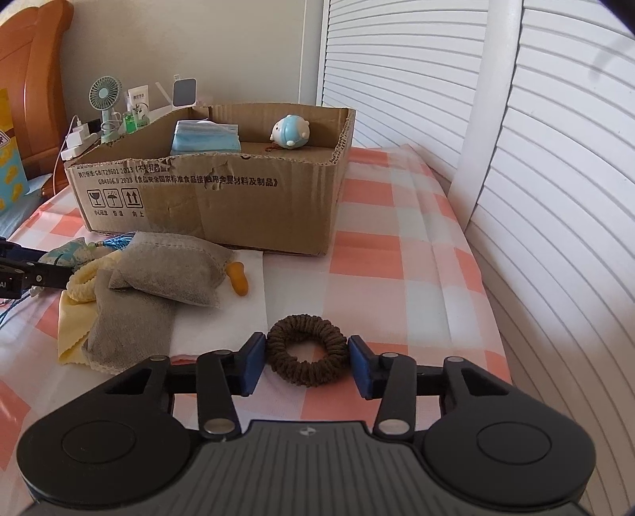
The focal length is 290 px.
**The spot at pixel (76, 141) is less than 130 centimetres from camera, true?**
Yep

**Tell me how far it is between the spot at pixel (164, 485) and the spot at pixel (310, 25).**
108.2 centimetres

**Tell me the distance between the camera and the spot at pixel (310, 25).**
71.5 centimetres

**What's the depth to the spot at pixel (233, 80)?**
81.1 centimetres

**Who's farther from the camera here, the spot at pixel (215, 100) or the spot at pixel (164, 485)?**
The spot at pixel (215, 100)

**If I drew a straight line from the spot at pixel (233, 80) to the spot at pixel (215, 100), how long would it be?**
9.3 centimetres

